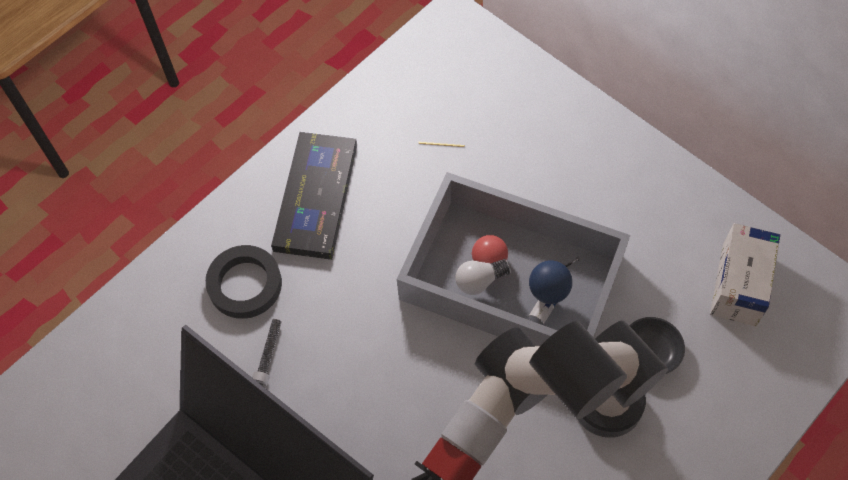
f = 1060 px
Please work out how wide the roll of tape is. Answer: 0.11 m
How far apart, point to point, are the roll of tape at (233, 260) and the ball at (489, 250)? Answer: 0.40 m
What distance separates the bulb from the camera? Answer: 1.58 m
